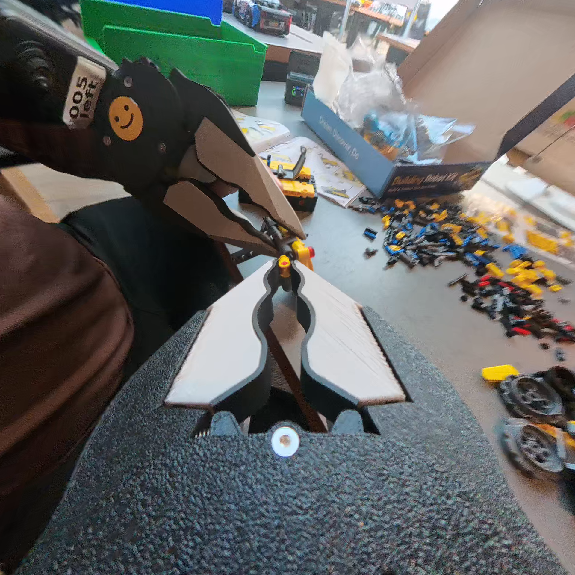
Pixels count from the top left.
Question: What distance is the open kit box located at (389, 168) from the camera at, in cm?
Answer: 35.7 centimetres.

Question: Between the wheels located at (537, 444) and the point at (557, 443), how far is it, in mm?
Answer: Around 16 millimetres, point to point.

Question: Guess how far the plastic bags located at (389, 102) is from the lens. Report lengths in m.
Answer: The camera is 0.398 metres from the plastic bags located at (389, 102).

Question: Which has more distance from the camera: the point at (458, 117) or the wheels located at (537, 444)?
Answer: That's the point at (458, 117).

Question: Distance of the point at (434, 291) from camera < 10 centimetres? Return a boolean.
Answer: False

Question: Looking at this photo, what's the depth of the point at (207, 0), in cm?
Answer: The camera is 60.2 centimetres from the point at (207, 0).

